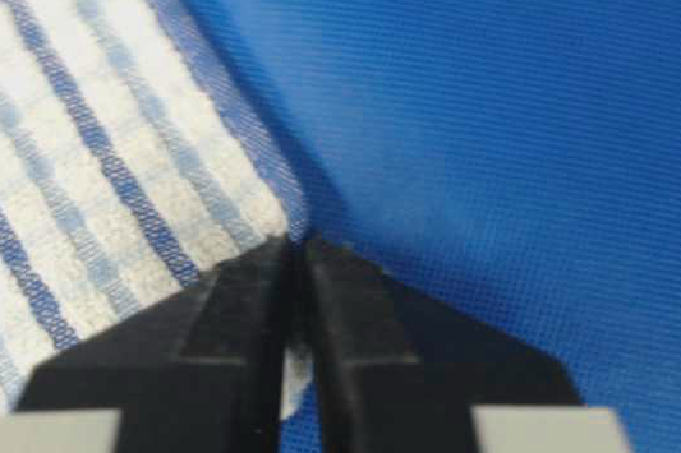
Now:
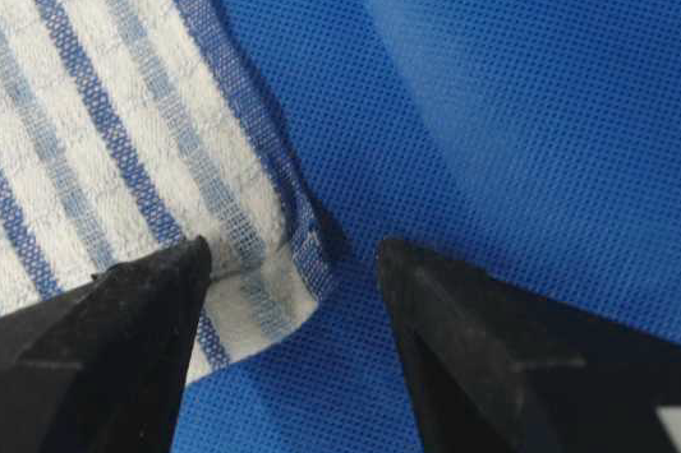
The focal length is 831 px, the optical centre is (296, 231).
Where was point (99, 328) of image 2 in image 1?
on the gripper
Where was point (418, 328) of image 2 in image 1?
on the gripper
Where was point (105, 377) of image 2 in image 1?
on the gripper
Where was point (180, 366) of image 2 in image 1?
on the gripper
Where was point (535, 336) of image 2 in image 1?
on the gripper
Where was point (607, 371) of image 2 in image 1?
on the gripper
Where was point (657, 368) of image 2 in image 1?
on the gripper
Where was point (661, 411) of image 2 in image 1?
on the gripper
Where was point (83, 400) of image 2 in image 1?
on the gripper
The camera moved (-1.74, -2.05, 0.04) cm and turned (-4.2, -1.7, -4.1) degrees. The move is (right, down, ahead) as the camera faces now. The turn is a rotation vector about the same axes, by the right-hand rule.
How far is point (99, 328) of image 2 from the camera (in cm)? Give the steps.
Match in image 1: it moves with the camera, so can't triangulate
Estimated depth: about 10.0 cm
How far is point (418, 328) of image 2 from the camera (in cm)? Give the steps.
Match in image 1: it moves with the camera, so can't triangulate
Estimated depth: about 12.8 cm
